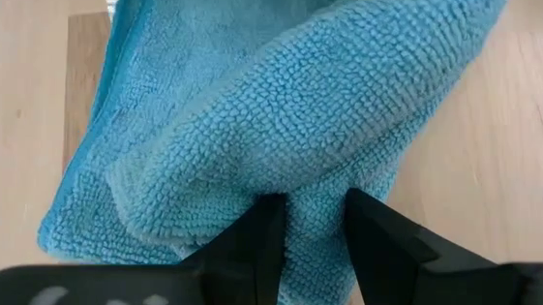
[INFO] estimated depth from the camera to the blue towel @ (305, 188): 9.4 centimetres
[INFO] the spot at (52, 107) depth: 12.0 centimetres
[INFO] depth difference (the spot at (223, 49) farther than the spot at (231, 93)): 2.9 centimetres
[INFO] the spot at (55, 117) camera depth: 11.9 centimetres
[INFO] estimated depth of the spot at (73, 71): 12.3 centimetres
